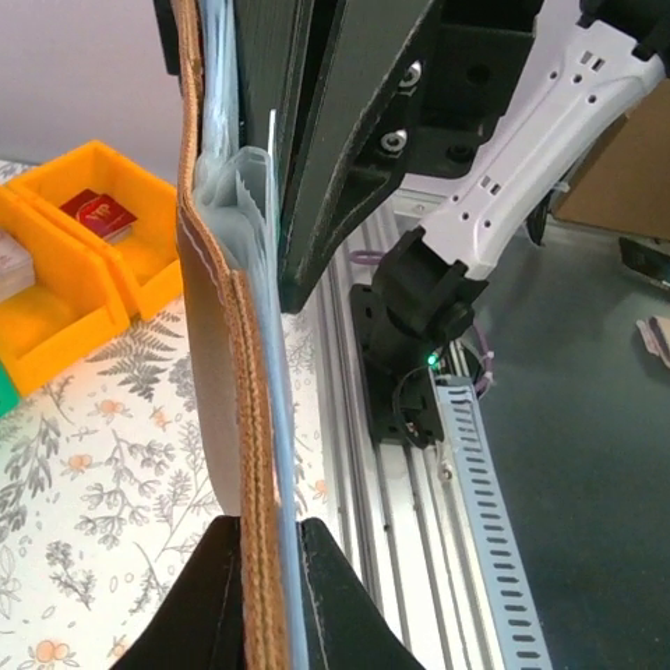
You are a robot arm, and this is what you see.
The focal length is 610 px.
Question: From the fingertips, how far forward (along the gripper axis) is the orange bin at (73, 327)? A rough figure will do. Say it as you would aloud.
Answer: Three hundred eighty-seven millimetres

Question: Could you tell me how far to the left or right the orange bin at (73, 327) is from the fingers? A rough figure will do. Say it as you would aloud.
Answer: One hundred sixty-three millimetres left

